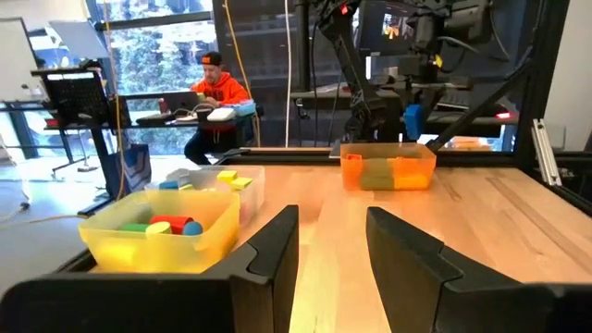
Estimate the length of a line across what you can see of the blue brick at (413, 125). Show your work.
Real size ≈ 7.1 cm
Edges: (413, 104), (413, 140)
Size in pixels = 140 − 104 = 36 px
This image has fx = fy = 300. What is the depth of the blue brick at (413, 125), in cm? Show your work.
Depth = focal length × real size / size in pixels = 300 × 7.1 / 36 = 59.2 cm
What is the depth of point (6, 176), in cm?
363.3
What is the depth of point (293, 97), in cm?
116.9
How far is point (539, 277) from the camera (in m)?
0.340
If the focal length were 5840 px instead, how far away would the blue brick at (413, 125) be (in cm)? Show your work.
Depth = focal length × real size / size in pixels = 5840 × 7.1 / 36 = 1151.8 cm
